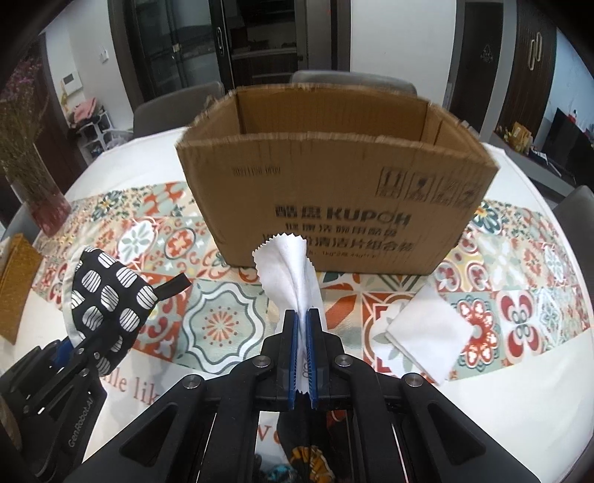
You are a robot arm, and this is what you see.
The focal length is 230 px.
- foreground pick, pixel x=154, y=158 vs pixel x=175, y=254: pixel x=175, y=254
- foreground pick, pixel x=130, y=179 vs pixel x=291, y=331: pixel x=291, y=331
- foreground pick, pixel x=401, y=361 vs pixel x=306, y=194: pixel x=306, y=194
